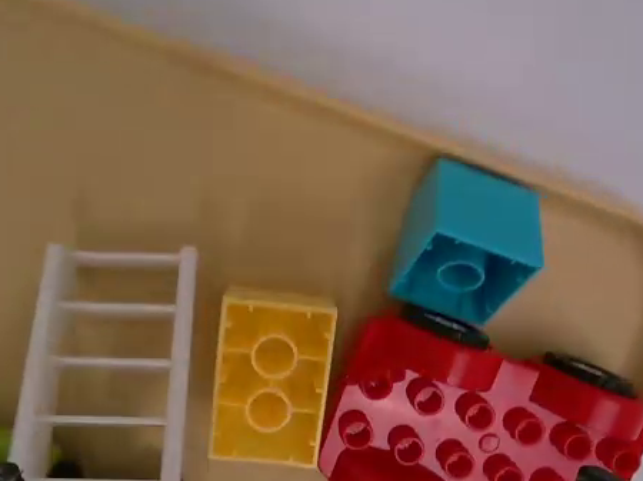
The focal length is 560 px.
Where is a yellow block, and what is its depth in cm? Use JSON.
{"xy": [270, 380], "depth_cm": 16.4}
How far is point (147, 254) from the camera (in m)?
0.170
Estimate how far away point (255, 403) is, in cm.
16.5
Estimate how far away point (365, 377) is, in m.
0.165
